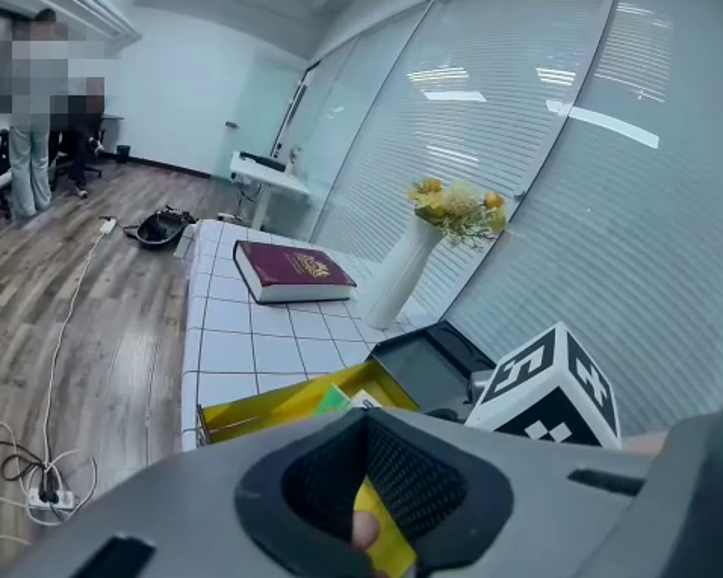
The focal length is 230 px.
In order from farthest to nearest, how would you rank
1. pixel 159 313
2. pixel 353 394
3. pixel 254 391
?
pixel 159 313, pixel 353 394, pixel 254 391

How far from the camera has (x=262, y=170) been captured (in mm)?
1665

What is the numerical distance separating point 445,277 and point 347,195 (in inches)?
32.30

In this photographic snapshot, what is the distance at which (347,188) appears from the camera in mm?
1261

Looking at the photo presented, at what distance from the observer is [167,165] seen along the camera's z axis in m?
2.729

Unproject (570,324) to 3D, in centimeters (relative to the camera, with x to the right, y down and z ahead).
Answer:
(48.6, 7.8, 41.7)

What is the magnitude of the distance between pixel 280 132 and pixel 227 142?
2.876 feet

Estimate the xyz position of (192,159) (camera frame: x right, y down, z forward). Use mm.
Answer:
(-2670, -2087, 2899)

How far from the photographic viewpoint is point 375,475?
0.086 m

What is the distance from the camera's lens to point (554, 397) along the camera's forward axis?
79 mm

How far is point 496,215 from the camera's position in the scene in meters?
0.325

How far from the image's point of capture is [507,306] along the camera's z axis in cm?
54.6

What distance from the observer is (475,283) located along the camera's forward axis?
622 mm

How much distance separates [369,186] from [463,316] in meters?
0.787

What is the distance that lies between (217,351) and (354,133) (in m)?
1.471

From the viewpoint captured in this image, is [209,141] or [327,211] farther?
[209,141]

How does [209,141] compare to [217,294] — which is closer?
[217,294]

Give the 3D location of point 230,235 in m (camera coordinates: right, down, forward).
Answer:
(-0.322, -0.135, 0.514)

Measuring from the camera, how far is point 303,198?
1.785 metres

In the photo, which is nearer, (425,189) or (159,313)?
(425,189)

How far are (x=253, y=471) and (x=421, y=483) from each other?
54mm

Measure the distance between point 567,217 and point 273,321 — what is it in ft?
2.267

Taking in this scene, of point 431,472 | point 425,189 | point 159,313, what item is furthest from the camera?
point 159,313
